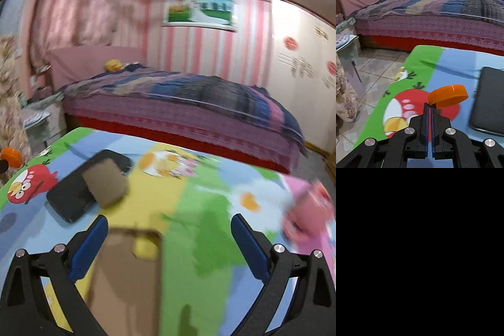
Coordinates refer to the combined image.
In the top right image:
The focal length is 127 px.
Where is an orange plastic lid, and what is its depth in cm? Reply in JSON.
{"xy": [447, 96], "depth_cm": 10.7}
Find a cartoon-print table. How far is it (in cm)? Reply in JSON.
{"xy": [449, 59], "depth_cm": 32.0}
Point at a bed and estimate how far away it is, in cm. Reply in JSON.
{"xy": [449, 21], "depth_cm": 91.8}
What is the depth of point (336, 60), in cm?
52.0
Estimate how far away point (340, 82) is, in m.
0.530
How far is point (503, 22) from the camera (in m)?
0.766
